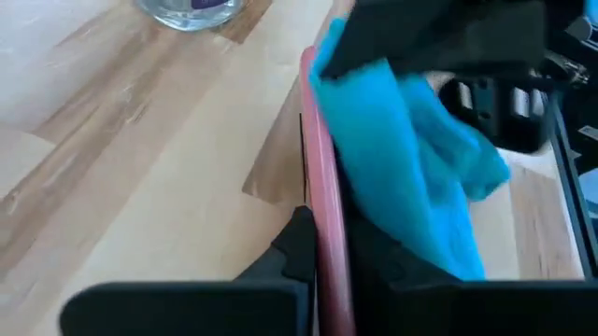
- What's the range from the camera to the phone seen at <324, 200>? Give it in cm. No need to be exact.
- 10 cm
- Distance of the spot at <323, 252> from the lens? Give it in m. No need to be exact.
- 0.08 m
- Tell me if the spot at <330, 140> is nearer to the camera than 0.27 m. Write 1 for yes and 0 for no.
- 1
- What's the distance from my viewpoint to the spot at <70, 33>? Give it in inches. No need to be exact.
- 7 in
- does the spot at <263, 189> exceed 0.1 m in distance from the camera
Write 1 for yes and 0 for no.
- 1
